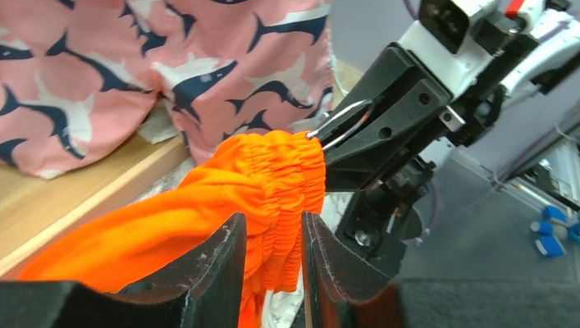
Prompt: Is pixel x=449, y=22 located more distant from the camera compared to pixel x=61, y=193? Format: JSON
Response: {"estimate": false}

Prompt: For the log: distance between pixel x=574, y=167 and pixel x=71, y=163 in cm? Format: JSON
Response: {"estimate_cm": 124.1}

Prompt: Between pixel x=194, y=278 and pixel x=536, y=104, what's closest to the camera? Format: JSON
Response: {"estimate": "pixel x=194, y=278"}

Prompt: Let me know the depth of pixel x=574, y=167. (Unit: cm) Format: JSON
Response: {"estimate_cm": 101.0}

